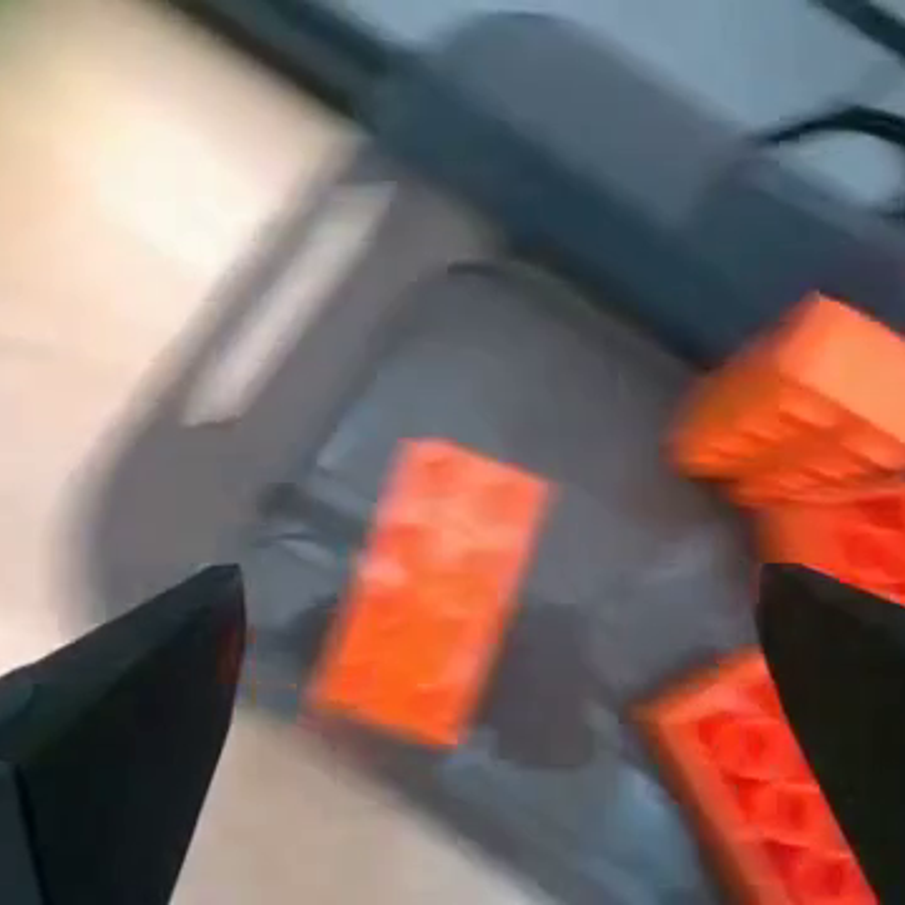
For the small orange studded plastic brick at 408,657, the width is 3 centimetres.
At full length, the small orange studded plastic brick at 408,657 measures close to 5 centimetres.
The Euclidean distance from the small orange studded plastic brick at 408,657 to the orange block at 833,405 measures 9 centimetres.
